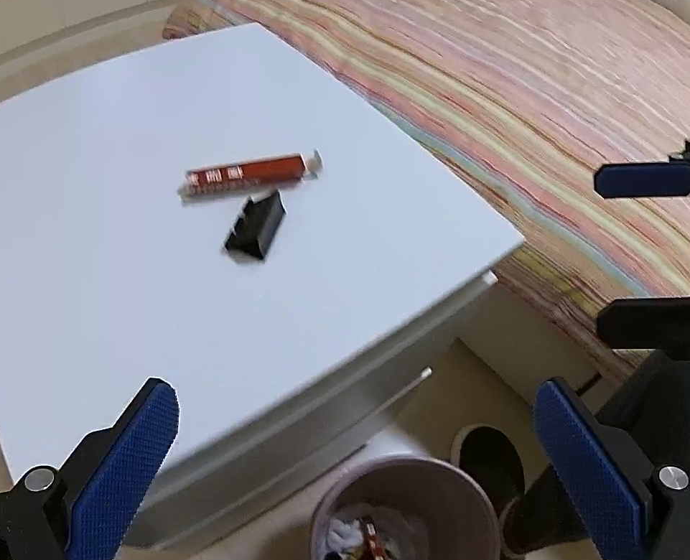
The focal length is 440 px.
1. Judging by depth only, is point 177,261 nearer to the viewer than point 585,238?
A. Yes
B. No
A
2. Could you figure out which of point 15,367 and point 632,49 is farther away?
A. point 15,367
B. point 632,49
B
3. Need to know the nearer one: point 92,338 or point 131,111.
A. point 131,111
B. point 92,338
B
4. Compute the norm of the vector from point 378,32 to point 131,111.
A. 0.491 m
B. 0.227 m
A
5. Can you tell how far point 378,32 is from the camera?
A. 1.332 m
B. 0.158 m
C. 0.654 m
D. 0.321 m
C
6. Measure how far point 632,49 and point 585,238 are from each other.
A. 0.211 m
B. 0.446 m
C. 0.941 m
C
